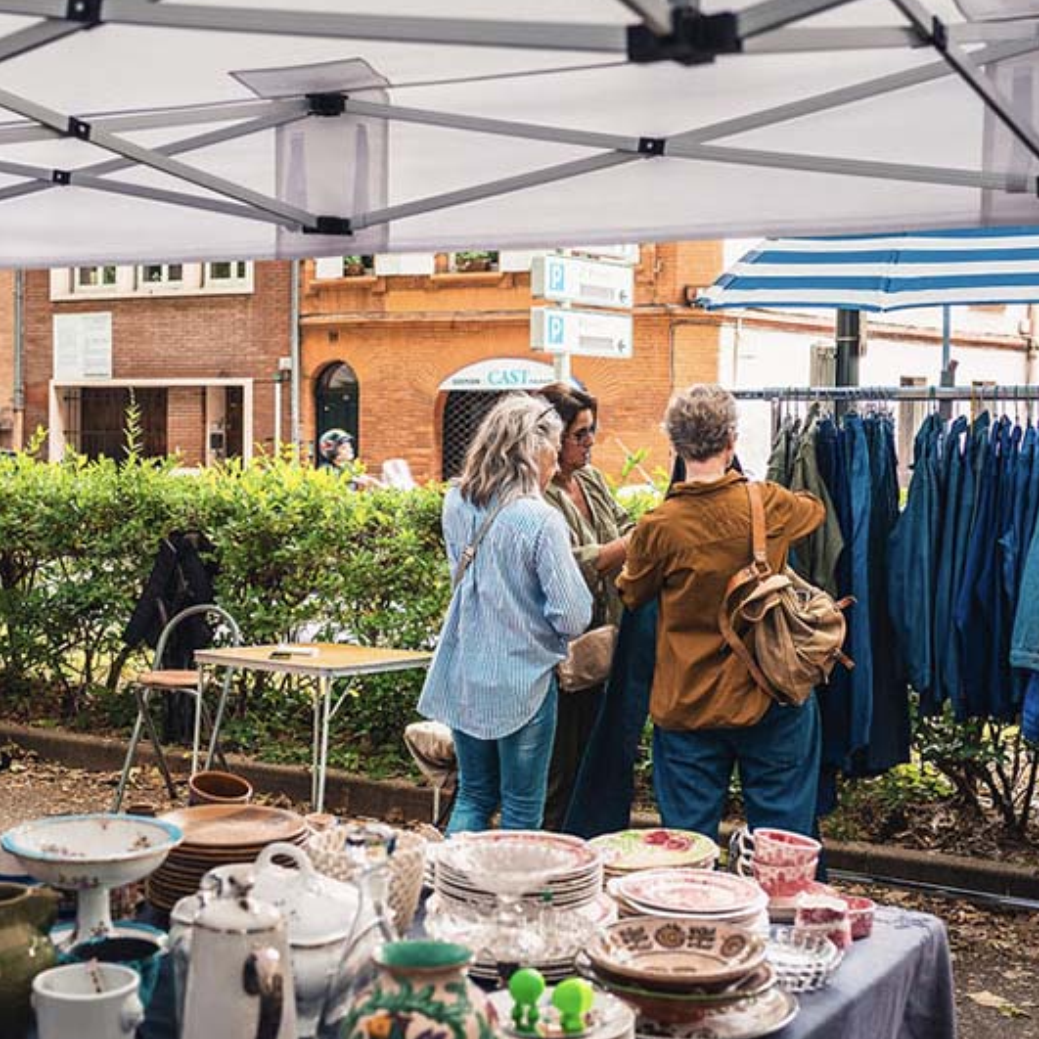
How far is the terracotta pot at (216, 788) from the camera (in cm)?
303.1
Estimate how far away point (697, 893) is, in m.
2.721
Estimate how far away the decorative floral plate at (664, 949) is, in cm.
251.0
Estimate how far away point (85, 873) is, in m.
2.502
